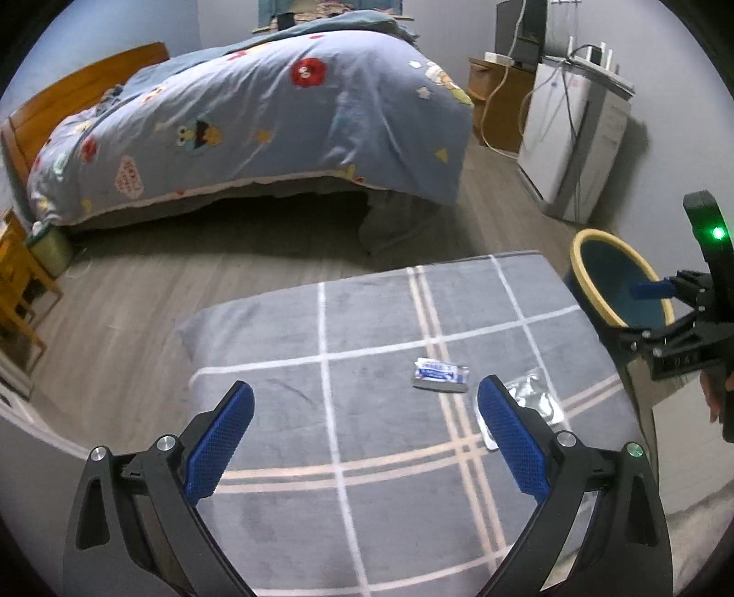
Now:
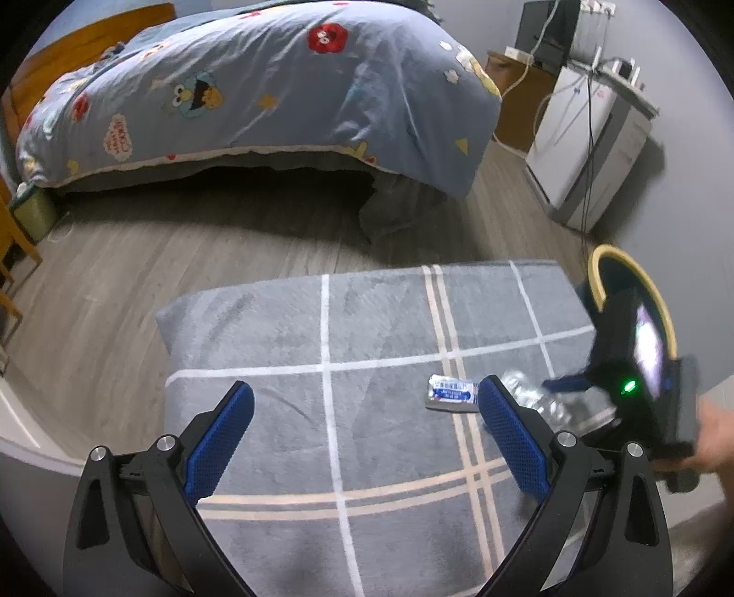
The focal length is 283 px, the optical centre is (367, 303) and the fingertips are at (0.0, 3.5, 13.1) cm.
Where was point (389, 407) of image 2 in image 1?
[379, 387]
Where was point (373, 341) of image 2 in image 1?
[364, 333]
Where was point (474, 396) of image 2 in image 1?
[458, 377]
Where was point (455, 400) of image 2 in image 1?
[439, 379]
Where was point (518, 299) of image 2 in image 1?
[498, 287]
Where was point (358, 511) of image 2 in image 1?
[354, 481]
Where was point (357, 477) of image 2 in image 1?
[352, 449]
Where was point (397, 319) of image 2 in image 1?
[383, 313]
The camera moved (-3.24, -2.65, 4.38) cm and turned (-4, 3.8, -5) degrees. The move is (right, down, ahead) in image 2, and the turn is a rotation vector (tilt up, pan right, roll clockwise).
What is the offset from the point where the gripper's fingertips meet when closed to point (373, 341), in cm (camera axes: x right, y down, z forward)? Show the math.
In image 1: (364, 333)
Lens distortion: small
Corrected for the turn = (364, 333) rotated by (4, -3.8, 5) degrees = (344, 312)
Parallax in x = 344 − 373 = -29 px
Pixels from centre = 344 − 367 = -23 px
Depth = (focal length × move right − pixels from centre × move ahead) ÷ parallax = (283 × (-3.24) − (-23) × 4.38) ÷ (-29) = (-916.92 − (-100.74)) ÷ (-29) = -816.18 ÷ (-29) = 28.1 cm
Right of the camera = (x − centre x) × depth ÷ focal length = (373 − 367) × 28.1 ÷ 283 = 0.6 cm
Down from the camera = (y − centre y) × depth ÷ focal length = (341 − 303) × 28.1 ÷ 283 = 3.8 cm
Offset = (right, down, depth) − fingertips = (0.6, 3.8, 28.1) − (0.0, 3.5, 13.1) = (0.6, 0.3, 15.0) cm
Between the fingers? no
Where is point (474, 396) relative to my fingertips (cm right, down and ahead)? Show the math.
In image 1: (458, 377)
Lens distortion: too large to triangulate
Estimated depth ≈ 24.1 cm
Right of the camera ≈ 10.0 cm
Down from the camera ≈ 8.7 cm
Offset = (right, down, depth) − fingertips = (10.0, 8.7, 24.1) − (0.0, 3.5, 13.1) = (10.0, 5.2, 11.0) cm
Between the fingers? no
